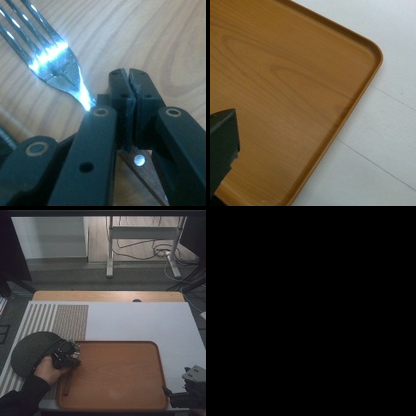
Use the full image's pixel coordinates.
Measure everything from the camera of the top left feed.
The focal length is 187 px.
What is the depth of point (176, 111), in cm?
8.0
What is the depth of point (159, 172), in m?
0.081
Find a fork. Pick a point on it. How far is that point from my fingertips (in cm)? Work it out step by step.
Where the fingertips would meet: pixel (122, 94), depth ≈ 10.8 cm
Fork: pixel (56, 68), depth ≈ 10.5 cm
Ahead = object depth - fingertip depth = 10.5 - 10.8 = -0.3 cm
Right of the fingertips ≈ -3.7 cm
Down from the fingertips ≈ -1.5 cm
Total distance = √(ahead² + right² + down²) = √((-0.3)² + (-3.7)² + (-1.5)²) = 4.0 cm
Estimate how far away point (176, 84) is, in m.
0.115
